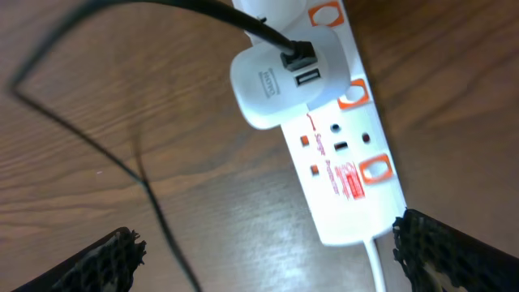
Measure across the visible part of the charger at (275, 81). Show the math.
True span ≈ 6.7 cm
Endpoints: (236, 98), (343, 53)
Span in pixels = √((343 − 236)² + (98 − 53)²) = 116 px
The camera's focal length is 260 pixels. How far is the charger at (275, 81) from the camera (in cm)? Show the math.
Depth = focal length × true span / span in pixels = 260 × 6.7 / 116 = 15.0 cm
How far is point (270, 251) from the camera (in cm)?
23.6
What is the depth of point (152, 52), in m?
0.233
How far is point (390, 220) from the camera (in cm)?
18.3
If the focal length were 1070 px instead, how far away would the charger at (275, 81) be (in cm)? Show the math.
Depth = focal length × true span / span in pixels = 1070 × 6.7 / 116 = 61.8 cm
